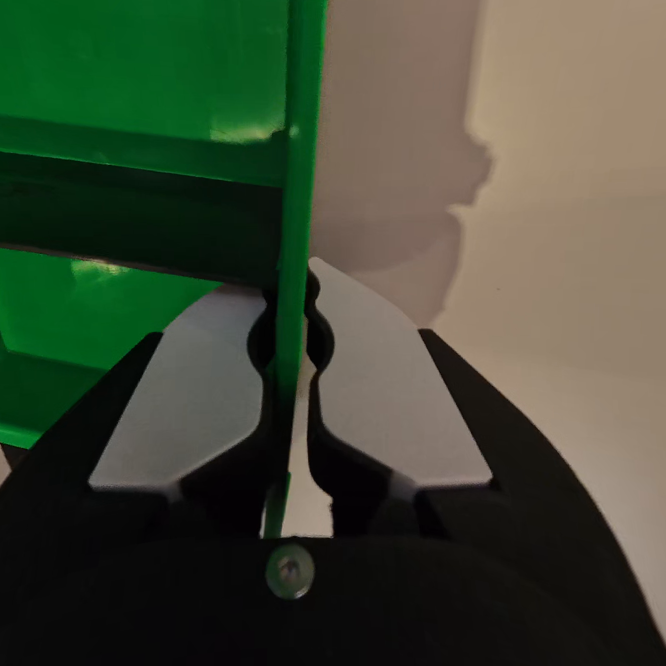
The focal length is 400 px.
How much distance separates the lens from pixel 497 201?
157 millimetres

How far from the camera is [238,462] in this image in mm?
71

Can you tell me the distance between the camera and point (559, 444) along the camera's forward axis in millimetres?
228

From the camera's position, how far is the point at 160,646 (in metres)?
0.047

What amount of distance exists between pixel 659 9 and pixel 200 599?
0.182 m

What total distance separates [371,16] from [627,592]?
154mm

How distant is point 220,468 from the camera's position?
0.226ft

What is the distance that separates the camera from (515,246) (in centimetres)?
16.7

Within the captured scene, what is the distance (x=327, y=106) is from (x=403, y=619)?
14.8 cm

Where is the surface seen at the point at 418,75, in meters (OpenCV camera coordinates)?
(0.029, -0.090, 0.133)

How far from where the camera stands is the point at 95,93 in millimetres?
136

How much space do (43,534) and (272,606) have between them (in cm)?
3.5

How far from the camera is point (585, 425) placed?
0.217m

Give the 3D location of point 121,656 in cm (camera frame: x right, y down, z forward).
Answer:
(-2.3, 3.4, 4.6)

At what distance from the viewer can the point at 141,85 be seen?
13.3 cm

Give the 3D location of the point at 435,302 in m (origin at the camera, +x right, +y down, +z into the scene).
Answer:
(0.045, -0.016, 0.187)

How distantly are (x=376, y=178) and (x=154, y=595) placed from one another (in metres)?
0.146
